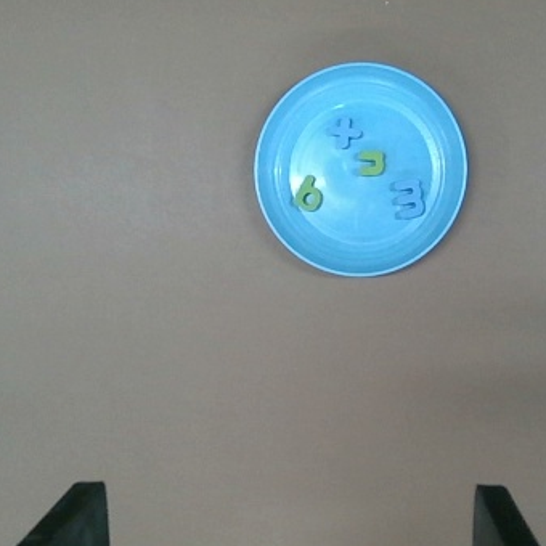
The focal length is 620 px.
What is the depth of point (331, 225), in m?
0.61
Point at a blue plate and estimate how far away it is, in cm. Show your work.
Pixel: (362, 153)
Edge pixels: (254, 169), (466, 169)
Apparent span = 466 - 254 = 212 px
Real span ≈ 20.0 cm
Depth = focal length · real span / apparent span = 620 · 20.0 / 212 = 58.5 cm
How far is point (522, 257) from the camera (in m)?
0.61
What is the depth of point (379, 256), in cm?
59.8
